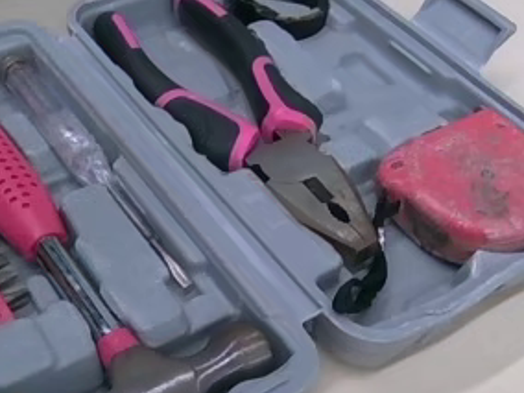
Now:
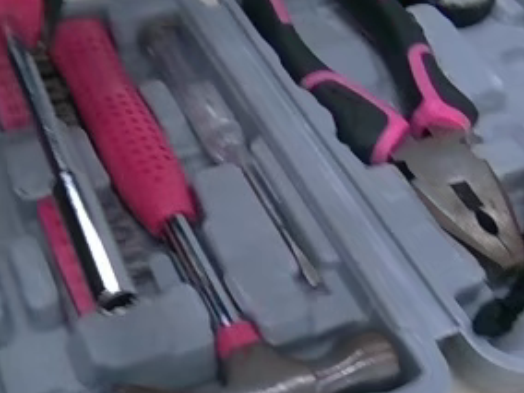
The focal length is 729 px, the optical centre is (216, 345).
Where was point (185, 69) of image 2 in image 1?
[43, 99]
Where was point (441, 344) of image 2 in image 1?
[308, 326]
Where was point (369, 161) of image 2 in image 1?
[226, 168]
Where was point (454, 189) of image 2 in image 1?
[306, 185]
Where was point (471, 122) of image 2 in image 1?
[316, 123]
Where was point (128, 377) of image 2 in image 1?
out of view
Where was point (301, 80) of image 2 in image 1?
[155, 99]
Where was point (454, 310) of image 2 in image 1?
[316, 295]
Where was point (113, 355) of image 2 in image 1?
[0, 375]
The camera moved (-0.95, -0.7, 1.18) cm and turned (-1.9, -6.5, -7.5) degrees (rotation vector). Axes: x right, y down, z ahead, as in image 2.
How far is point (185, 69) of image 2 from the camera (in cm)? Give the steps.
Same point in image 1: (43, 99)
Lens distortion: small
Corrected for the turn = (43, 99) rotated by (1.9, 6.5, 7.5) degrees = (161, 61)
Parallax in x = 161 − 185 = -24 px
Pixels from centre = 161 − 216 = -55 px
Depth = (focal length × move right − pixels from centre × move ahead) ÷ parallax = (729 × (-0.95) − (-55) × 1.18) ÷ (-24) = (-692.55 − (-64.9)) ÷ (-24) = -627.65 ÷ (-24) = 26.2 cm
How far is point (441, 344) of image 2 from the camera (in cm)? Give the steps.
Same point in image 1: (308, 326)
Lens distortion: small
Corrected for the turn = (308, 326) rotated by (1.9, 6.5, 7.5) degrees = (397, 319)
Parallax in x = 397 − 441 = -44 px
Pixels from centre = 397 − 216 = 181 px
Depth = (focal length × move right − pixels from centre × move ahead) ÷ parallax = (729 × (-0.95) − 181 × 1.18) ÷ (-44) = (-692.55 − 213.58) ÷ (-44) = -906.13 ÷ (-44) = 20.6 cm
